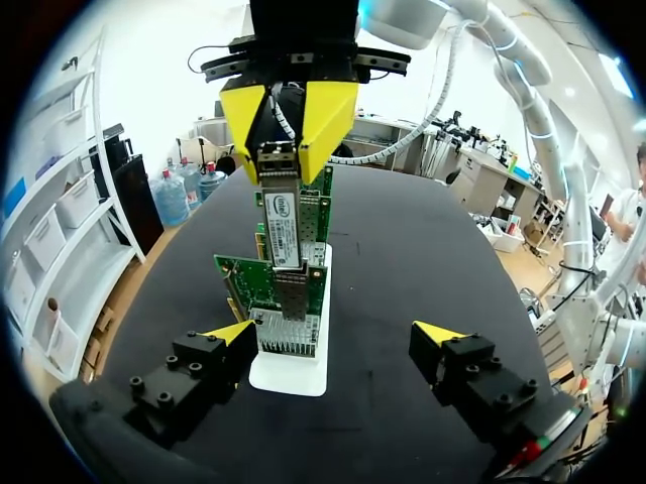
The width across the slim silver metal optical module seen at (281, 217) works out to 15 millimetres.
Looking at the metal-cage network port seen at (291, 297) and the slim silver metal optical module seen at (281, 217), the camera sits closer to the slim silver metal optical module.
